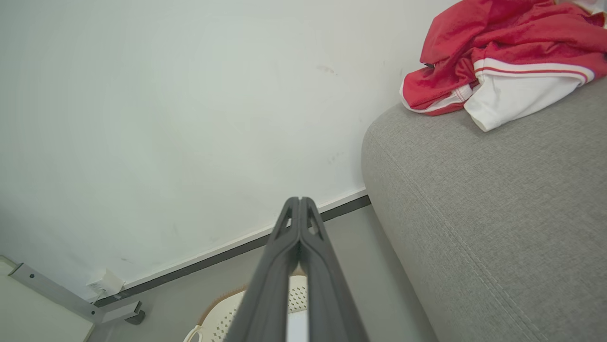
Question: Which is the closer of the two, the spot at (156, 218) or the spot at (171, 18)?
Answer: The spot at (171, 18).

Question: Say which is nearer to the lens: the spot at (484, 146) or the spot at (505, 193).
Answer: The spot at (505, 193).

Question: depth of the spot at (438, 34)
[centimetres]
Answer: 30.0 cm.

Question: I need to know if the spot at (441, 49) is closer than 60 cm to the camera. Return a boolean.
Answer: True

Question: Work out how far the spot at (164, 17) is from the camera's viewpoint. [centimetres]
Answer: 45.6 cm.

